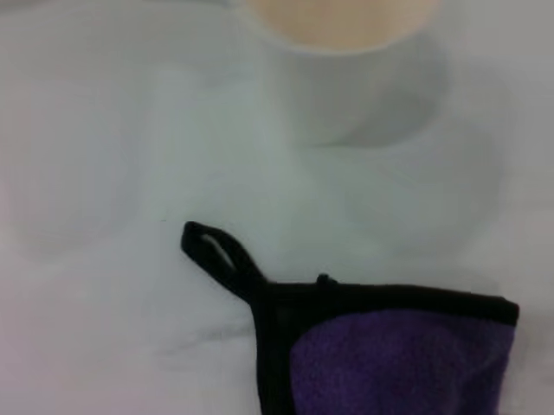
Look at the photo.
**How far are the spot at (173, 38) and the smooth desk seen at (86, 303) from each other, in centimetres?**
16.3 centimetres.

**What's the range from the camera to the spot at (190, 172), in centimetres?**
30.0 centimetres.

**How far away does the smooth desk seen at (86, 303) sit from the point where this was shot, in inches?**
11.4 inches.

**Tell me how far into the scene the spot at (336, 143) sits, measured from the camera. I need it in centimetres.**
29.0 centimetres.

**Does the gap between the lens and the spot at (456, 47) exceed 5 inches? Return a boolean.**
True

